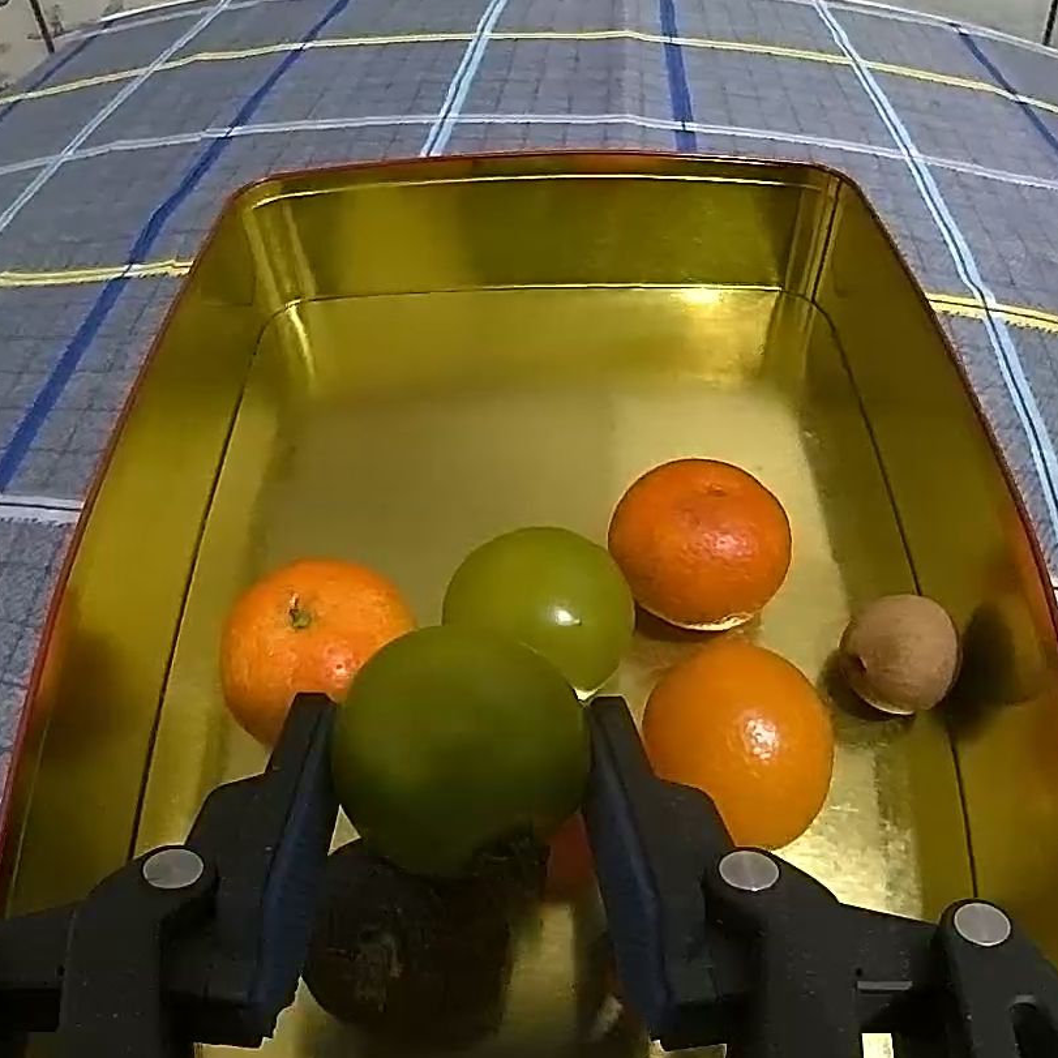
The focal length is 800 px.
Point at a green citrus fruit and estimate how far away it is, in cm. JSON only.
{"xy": [458, 744], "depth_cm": 9.7}
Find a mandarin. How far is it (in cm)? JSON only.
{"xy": [309, 646], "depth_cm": 14.3}
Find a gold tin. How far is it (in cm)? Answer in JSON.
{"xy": [529, 249], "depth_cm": 22.9}
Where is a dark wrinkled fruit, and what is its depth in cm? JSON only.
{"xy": [414, 942], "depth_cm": 11.4}
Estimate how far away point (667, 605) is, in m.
0.155
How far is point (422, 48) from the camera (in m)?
0.380
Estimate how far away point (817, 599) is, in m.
0.171
